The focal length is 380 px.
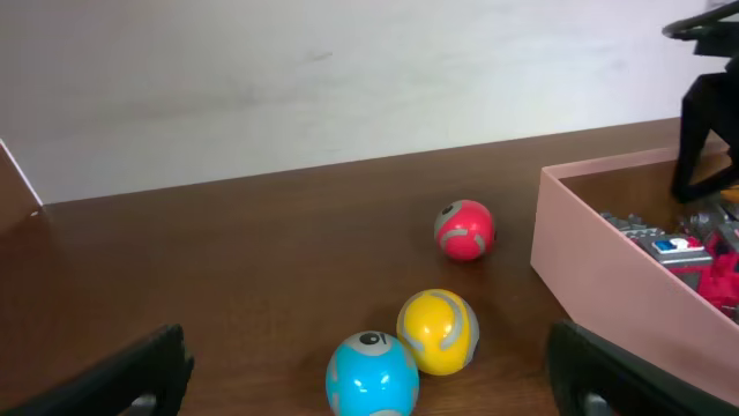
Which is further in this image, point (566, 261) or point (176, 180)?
point (176, 180)

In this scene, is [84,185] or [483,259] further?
[84,185]

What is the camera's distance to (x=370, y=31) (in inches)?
21.05

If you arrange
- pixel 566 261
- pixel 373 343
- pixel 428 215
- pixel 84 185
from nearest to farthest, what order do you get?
pixel 373 343, pixel 566 261, pixel 428 215, pixel 84 185

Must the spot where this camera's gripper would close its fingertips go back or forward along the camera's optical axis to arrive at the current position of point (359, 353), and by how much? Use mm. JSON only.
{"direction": "forward", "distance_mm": 132}

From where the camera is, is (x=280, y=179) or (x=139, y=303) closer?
(x=139, y=303)

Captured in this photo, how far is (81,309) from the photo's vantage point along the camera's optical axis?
0.391m

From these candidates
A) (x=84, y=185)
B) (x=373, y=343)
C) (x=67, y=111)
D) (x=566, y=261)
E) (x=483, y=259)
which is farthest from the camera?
(x=84, y=185)

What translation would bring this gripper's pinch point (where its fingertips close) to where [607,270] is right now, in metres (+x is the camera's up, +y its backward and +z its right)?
(-0.007, -0.151, 0.157)

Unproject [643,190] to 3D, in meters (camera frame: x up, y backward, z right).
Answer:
(0.016, -0.317, 0.232)

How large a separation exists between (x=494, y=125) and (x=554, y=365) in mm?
566

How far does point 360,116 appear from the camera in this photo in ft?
1.934

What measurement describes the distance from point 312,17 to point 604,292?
48.6 centimetres

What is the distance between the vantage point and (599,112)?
23.78 inches

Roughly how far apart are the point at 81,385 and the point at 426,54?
0.568m

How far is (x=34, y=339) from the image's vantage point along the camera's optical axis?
0.361 m

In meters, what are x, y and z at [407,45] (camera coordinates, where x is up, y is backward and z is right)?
(0.238, -0.545, 0.052)

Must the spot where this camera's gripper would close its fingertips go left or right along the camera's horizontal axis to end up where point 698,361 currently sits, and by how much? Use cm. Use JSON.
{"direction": "right", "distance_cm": 16.5}

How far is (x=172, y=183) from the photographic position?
0.626m

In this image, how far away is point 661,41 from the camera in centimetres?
55.5

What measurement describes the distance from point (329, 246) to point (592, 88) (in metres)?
0.486

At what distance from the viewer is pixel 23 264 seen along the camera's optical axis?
48.3 cm

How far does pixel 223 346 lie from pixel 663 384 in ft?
1.074

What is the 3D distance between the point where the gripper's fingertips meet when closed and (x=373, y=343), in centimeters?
14.4

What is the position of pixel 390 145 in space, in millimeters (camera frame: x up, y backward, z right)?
(104, -615, 31)

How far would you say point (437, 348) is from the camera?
247 millimetres

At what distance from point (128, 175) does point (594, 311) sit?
26.55 inches
